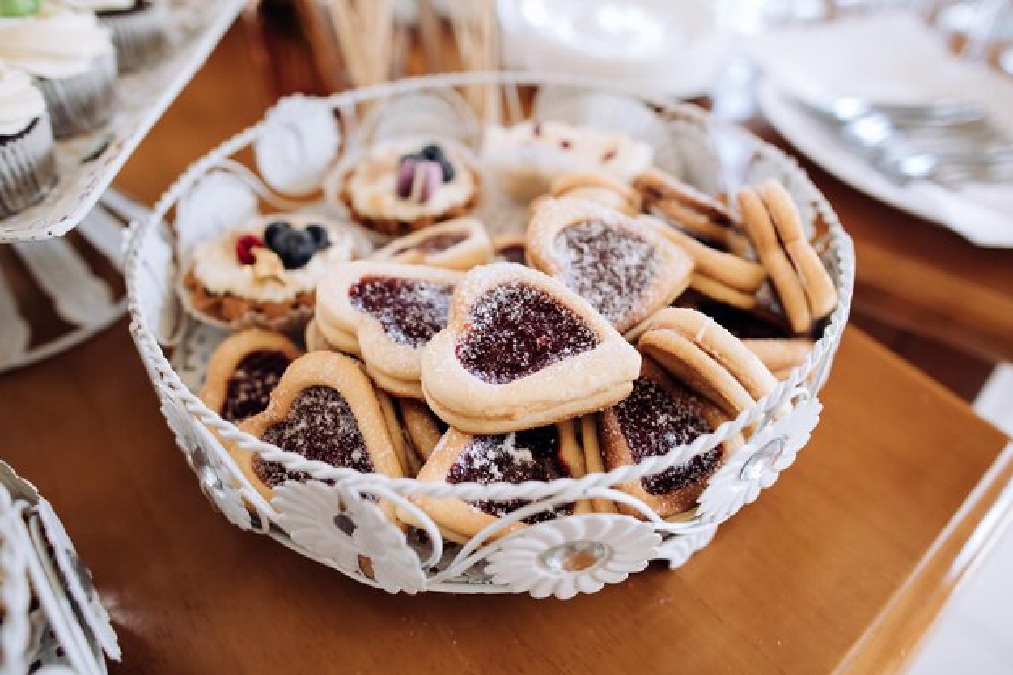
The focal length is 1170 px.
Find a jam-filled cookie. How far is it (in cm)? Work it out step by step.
Position in the image: (523, 355)
Edge pixels: (423, 356), (636, 352)
Apparent size = √((636 − 423)² + (356 − 352)²) = 213 px
Real size ≈ 6.6 cm
Distance = focal length × real size / apparent size = 1170 × 6.6 / 213 = 36.3 cm
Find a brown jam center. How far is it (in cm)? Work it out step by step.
Position in the image: (520, 334)
Edge pixels: (458, 343), (586, 324)
Apparent size = √((586 − 458)² + (343 − 324)²) = 129 px
Real size ≈ 4.1 cm
Distance = focal length × real size / apparent size = 1170 × 4.1 / 129 = 37.2 cm
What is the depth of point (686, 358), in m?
0.37
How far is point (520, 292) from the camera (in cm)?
38.2
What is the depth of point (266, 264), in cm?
45.2
